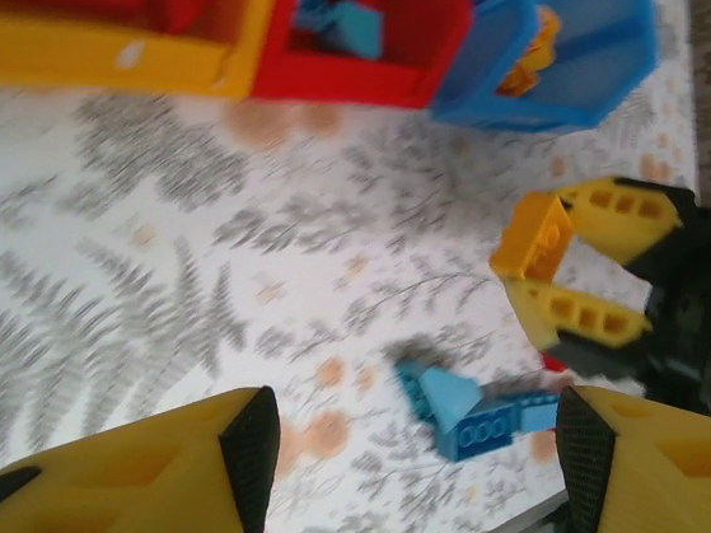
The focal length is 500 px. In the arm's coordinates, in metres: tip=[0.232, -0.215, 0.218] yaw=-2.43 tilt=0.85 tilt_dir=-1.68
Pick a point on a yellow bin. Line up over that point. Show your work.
Yellow bin: at (43, 48)
Spot straight below the gripper: (162, 326)
Offset right in the image: about -0.055 m
Offset up in the image: about 0.116 m
Image right, in the arm's axes = (cos(yaw), sin(yaw)) = (cos(-2.43), sin(-2.43)) = (-0.757, -0.653)
Image up, in the arm's axes = (-sin(yaw), cos(yaw)) = (0.653, -0.757)
Move = offset right * image right + offset up * image up = -0.055 * (-0.757, -0.653) + 0.116 * (0.653, -0.757) = (0.117, -0.052) m
Target = tip + move = (0.232, -0.215) + (0.117, -0.052) = (0.349, -0.267) m
Distance to move = sqrt(0.117^2 + (-0.052)^2) = 0.128 m
Lined up already (within 0.02 m)? 0.128 >= 0.02, so no
